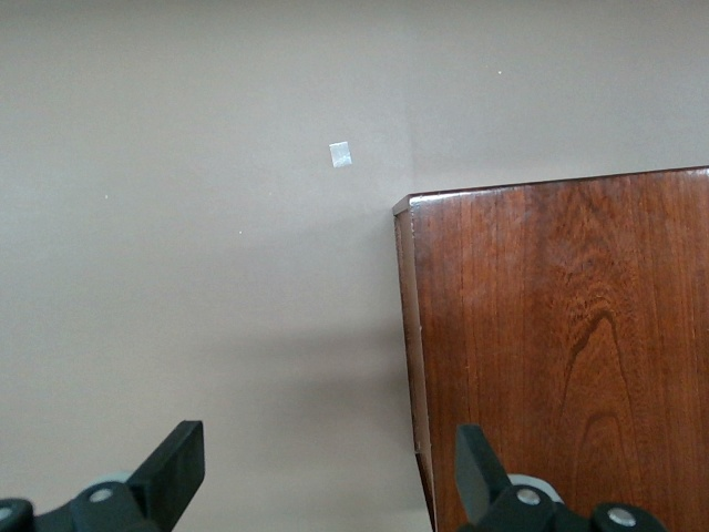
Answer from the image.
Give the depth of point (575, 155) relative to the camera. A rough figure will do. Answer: Approximately 56 centimetres
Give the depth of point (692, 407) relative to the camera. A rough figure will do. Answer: Approximately 37 centimetres
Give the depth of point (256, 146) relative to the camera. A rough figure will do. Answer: Approximately 56 centimetres
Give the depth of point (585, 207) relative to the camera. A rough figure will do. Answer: Approximately 36 centimetres
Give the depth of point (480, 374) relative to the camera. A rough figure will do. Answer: Approximately 37 centimetres
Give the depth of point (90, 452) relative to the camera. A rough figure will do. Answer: Approximately 60 centimetres
